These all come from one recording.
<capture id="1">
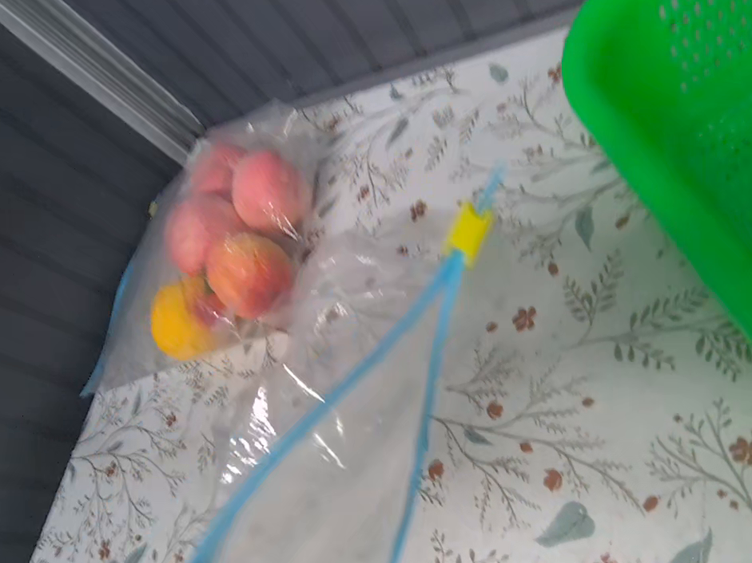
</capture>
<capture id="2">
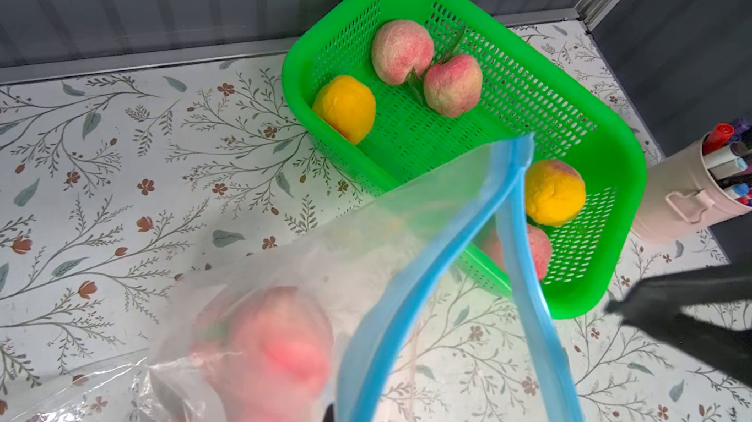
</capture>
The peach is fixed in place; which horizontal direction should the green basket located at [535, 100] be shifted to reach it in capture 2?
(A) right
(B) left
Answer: (B) left
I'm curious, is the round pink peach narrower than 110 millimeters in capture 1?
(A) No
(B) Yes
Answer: (B) Yes
